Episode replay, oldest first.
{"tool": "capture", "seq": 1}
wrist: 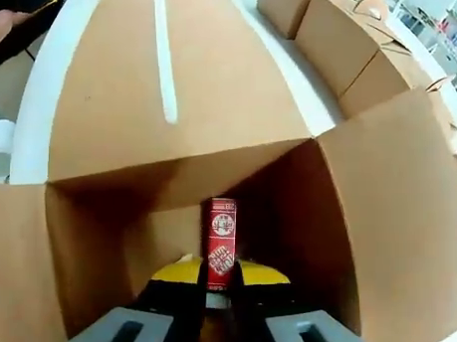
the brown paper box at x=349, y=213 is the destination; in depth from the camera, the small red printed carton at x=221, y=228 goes closer
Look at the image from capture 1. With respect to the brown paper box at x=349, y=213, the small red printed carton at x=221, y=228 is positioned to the left in the frame.
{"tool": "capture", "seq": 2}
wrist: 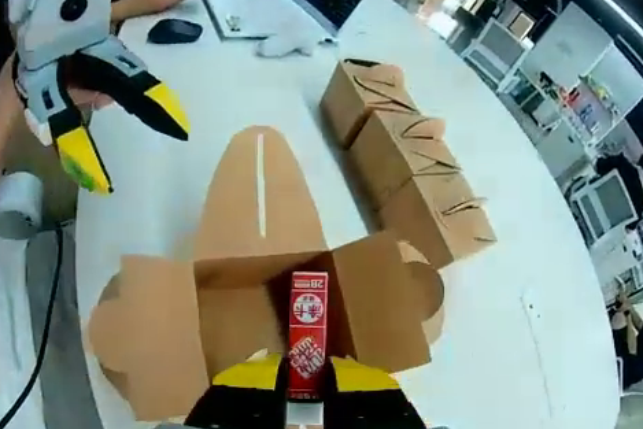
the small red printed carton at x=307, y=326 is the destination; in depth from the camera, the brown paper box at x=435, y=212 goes closer
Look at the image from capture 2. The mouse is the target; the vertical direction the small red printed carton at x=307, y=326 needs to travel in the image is up.
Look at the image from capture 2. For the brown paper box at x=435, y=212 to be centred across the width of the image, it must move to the left.
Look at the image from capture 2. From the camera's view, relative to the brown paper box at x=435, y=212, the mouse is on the left.
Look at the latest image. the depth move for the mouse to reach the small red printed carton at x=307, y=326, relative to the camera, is closer
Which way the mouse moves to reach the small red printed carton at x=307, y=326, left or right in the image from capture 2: right.
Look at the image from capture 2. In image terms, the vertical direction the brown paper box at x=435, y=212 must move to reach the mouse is up.
